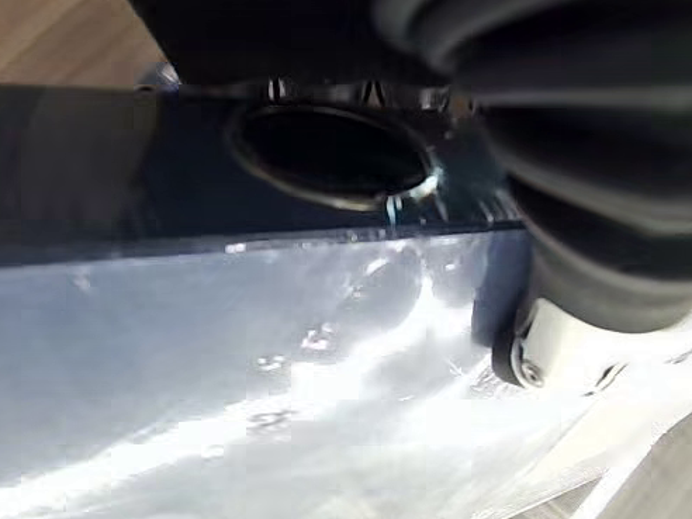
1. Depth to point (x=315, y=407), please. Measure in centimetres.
around 7.8 cm
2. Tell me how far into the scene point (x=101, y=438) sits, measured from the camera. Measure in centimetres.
around 7.5 cm
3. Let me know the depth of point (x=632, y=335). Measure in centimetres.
around 5.9 cm
